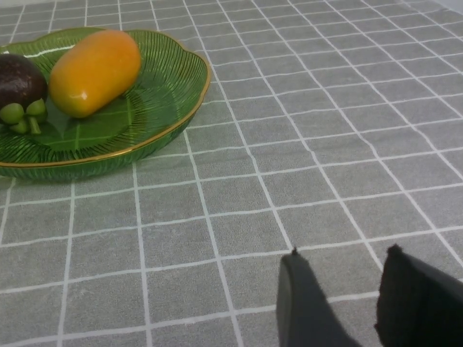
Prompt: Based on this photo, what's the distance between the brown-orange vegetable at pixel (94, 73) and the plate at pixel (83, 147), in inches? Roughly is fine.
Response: 3 inches

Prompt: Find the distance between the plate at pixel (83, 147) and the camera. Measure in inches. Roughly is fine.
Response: 15 inches

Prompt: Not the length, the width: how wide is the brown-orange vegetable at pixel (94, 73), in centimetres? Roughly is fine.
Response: 6 centimetres

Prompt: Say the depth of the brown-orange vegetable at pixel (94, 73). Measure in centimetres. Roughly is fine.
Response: 39 centimetres

